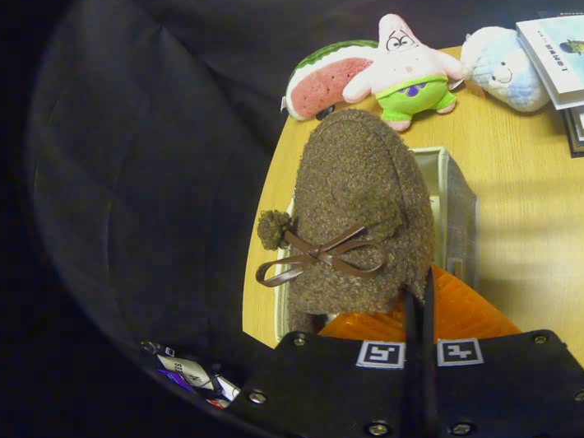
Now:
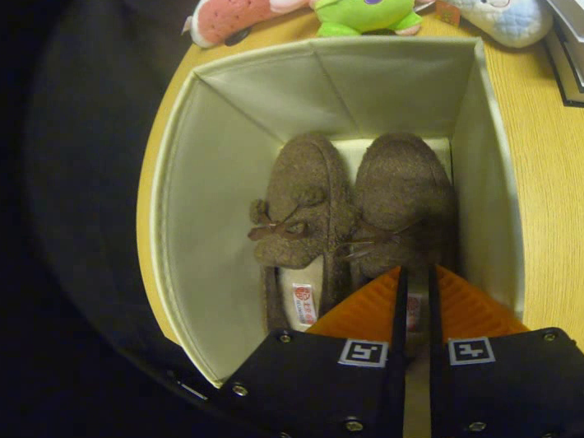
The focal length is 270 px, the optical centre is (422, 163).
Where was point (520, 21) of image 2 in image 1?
[523, 92]
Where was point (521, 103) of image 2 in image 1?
[532, 161]
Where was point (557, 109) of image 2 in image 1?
[564, 161]
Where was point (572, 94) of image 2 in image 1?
[576, 146]
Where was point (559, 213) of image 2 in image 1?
[559, 248]
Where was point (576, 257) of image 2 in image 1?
[572, 284]
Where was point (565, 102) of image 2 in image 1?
[572, 154]
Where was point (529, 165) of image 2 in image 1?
[535, 210]
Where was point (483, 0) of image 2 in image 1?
[493, 78]
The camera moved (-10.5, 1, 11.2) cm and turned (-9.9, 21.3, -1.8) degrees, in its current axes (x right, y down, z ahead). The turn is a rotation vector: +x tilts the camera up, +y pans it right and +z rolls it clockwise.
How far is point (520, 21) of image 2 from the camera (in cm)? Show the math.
In image 1: (523, 92)
Lens distortion: too large to triangulate
Depth by eye ~ 27.3 cm
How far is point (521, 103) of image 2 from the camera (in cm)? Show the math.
In image 1: (532, 161)
Lens distortion: too large to triangulate
Depth by eye ~ 31.7 cm
